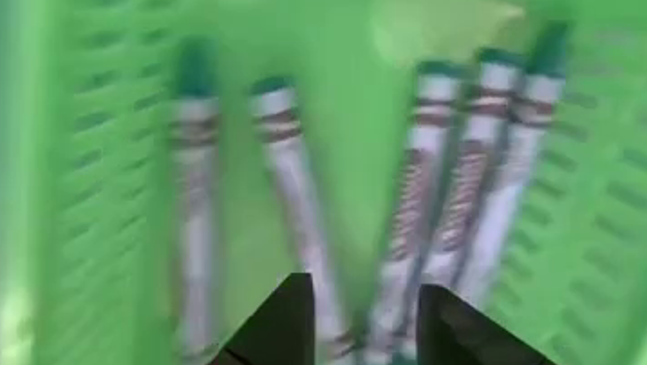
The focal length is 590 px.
What's the z-distance of the spot at (163, 297) from the camera? 6.0 in.
For this image, determine the depth of the spot at (458, 6). 5.3 in.
Guess how far the spot at (550, 353) is from the lens. 4.9 in.
Estimate the camera's range to the spot at (476, 46). 5.4 in.
What's the distance to the spot at (105, 196) from the camera position? 4.4 in.
